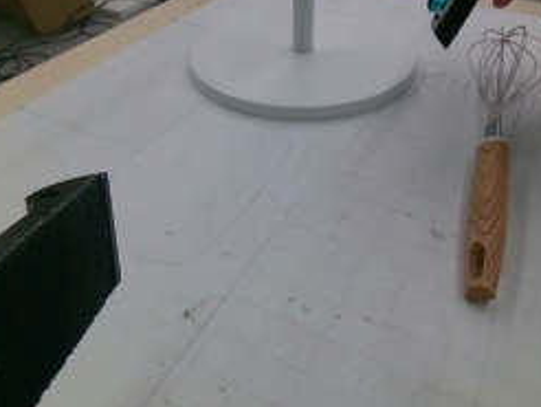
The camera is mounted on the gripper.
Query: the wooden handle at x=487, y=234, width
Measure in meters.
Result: 0.020 m
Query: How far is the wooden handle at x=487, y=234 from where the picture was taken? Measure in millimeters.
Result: Looks like 257 mm.
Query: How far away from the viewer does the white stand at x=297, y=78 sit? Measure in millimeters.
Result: Somewhere near 406 mm.
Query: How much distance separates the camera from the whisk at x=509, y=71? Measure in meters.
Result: 0.439 m or so.
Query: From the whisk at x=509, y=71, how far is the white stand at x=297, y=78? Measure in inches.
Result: My estimate is 7.8 in.
